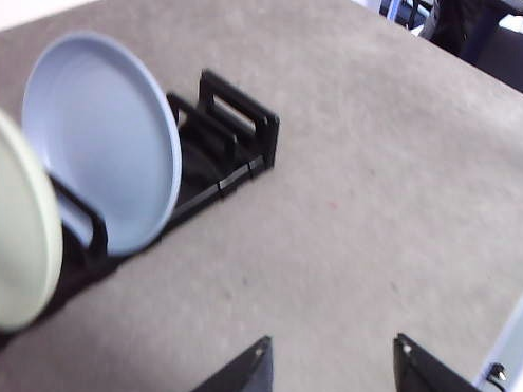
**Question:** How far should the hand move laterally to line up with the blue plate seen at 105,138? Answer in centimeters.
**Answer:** 21.6 centimeters to the left

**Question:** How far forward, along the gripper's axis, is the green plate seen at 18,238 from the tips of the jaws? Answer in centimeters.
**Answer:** approximately 25.6 centimeters

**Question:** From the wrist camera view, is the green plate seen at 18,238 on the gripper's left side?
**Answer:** yes

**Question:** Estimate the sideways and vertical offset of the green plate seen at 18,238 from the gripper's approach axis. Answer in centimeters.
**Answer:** 25.6 centimeters to the left, 5.3 centimeters down

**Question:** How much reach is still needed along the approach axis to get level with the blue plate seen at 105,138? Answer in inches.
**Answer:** approximately 13.8 inches

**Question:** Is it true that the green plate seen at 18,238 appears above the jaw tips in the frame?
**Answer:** yes

